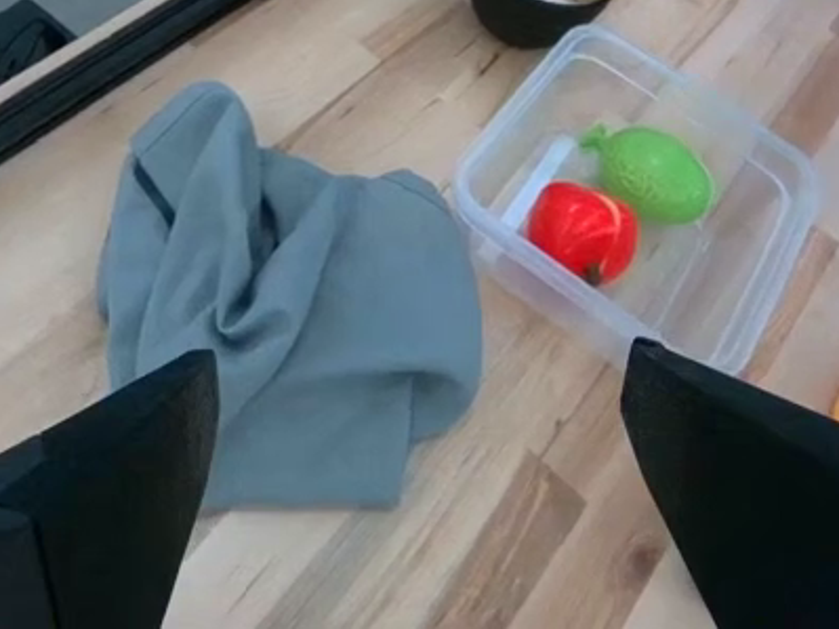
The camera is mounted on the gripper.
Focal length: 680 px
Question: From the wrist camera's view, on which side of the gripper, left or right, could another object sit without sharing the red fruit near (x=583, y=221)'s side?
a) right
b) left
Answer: b)

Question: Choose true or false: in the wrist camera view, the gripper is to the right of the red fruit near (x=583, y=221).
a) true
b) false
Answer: b)

